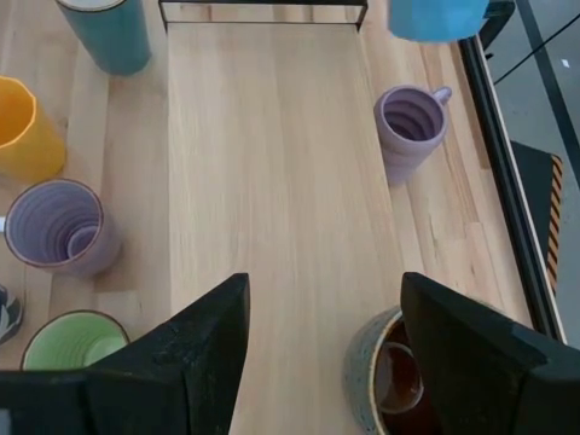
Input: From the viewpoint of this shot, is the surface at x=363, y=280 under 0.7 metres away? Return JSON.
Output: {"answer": true}
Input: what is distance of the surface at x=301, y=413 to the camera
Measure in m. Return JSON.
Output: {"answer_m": 0.290}
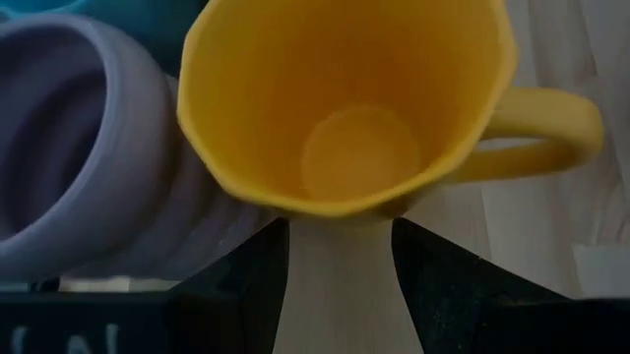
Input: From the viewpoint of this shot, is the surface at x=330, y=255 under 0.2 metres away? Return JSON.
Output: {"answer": true}
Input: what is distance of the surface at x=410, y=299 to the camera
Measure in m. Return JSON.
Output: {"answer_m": 0.091}
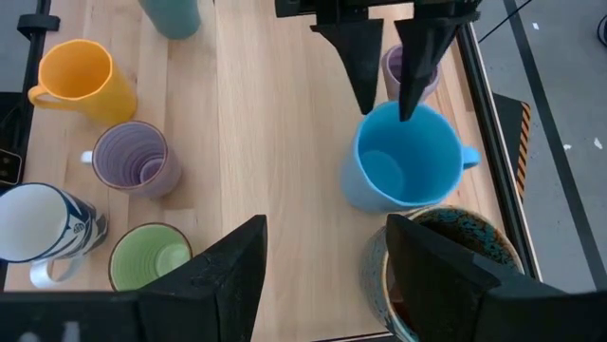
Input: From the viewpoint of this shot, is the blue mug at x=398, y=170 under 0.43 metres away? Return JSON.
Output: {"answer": true}
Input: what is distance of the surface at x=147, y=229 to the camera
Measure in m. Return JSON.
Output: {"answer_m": 0.343}
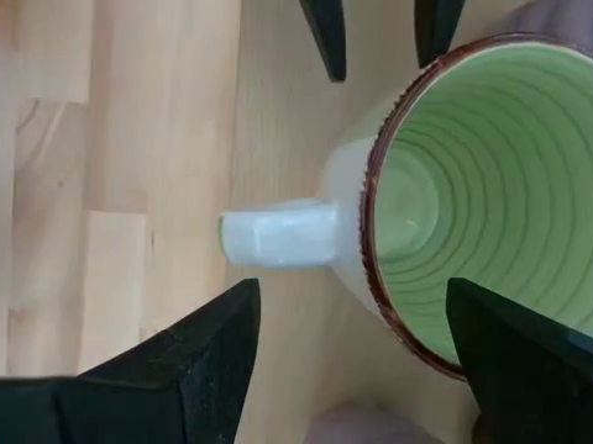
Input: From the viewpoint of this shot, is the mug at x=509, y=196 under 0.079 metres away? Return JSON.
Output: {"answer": false}
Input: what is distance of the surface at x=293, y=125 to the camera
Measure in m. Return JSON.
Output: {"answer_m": 0.191}
